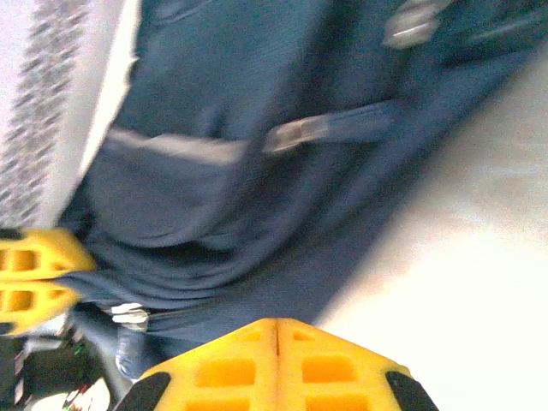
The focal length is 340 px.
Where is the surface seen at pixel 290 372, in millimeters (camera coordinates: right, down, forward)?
(3, 31, 64)

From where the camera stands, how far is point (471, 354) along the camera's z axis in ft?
0.501

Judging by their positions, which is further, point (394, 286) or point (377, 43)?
point (394, 286)

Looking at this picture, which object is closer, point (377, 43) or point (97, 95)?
point (377, 43)

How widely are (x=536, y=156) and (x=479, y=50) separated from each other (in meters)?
0.053

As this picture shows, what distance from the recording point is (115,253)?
174mm

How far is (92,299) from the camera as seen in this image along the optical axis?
16.8 centimetres

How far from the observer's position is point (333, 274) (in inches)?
6.60

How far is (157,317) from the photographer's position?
0.155m

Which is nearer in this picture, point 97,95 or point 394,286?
point 394,286

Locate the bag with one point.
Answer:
[257,197]

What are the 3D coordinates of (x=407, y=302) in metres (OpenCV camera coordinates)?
(0.069, 0.049, 0.175)

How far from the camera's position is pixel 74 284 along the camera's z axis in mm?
169

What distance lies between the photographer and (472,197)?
0.162m

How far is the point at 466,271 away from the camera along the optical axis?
0.159 metres

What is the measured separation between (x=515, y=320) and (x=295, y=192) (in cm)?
11.0

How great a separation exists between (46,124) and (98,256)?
0.548m

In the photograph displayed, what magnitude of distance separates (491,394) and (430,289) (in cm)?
4.9
